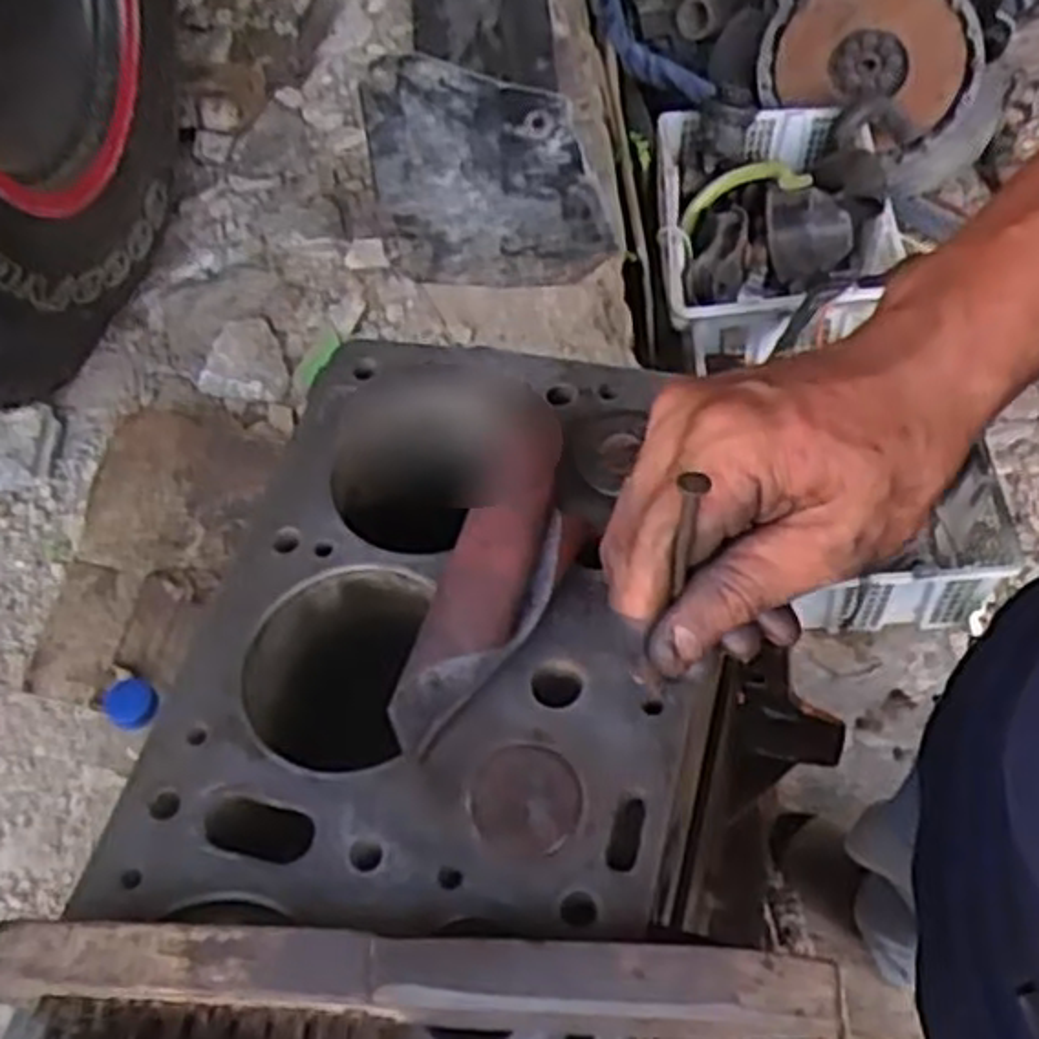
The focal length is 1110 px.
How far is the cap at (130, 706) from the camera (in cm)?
72.1
